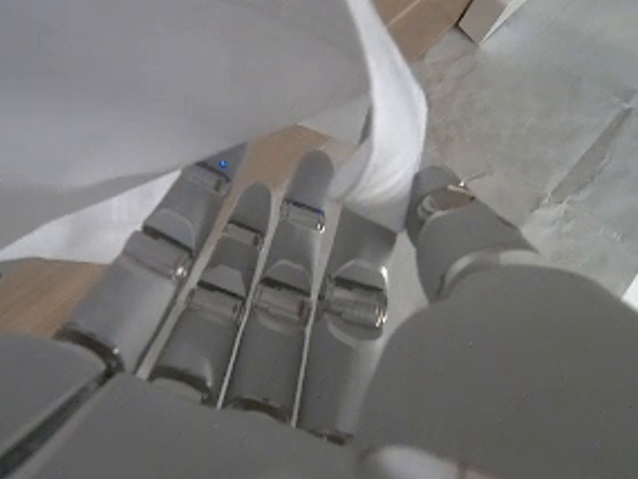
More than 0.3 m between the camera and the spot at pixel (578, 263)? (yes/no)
yes

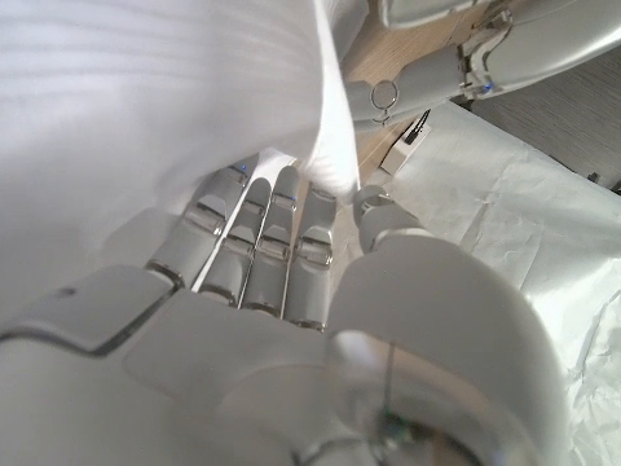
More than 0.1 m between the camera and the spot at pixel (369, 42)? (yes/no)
yes

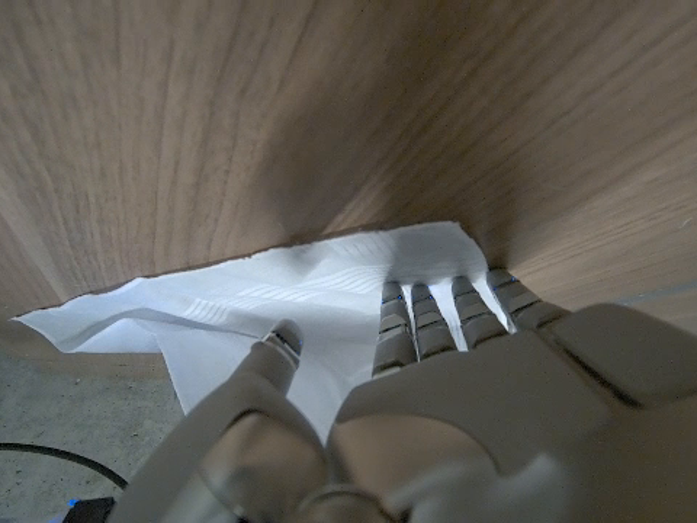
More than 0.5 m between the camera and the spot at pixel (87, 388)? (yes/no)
yes

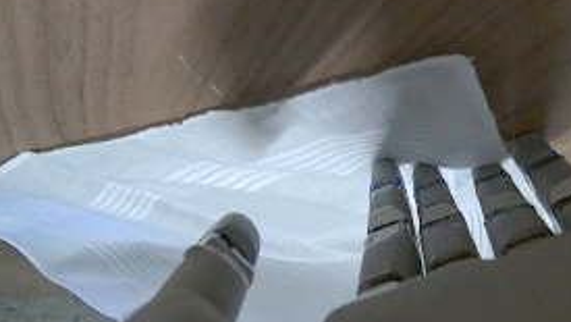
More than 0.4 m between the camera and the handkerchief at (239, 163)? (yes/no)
no

